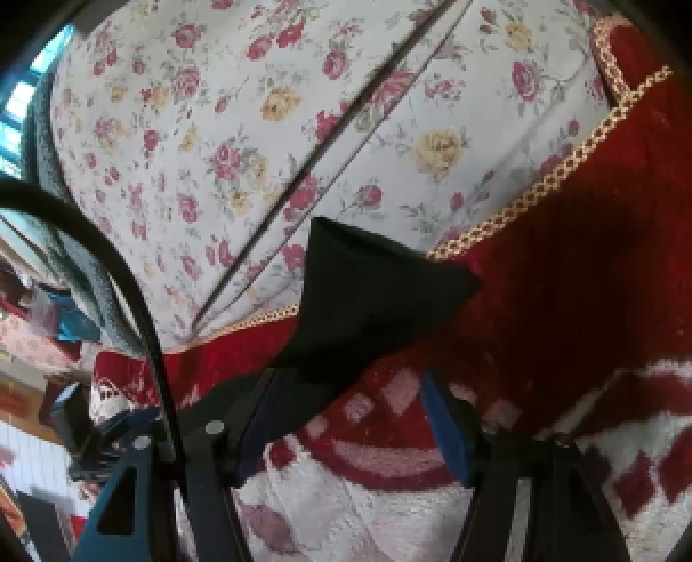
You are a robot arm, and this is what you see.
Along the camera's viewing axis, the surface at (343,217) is 15.6 cm out.
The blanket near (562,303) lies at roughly 9.9 cm from the camera.
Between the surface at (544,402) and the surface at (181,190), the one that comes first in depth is the surface at (544,402).
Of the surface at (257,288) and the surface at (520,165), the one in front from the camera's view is the surface at (520,165).
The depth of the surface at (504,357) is 12.0 cm.
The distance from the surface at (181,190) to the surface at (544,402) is 29.7 cm.
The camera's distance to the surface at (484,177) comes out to 11.6 cm.
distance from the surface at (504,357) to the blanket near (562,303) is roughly 4.2 cm
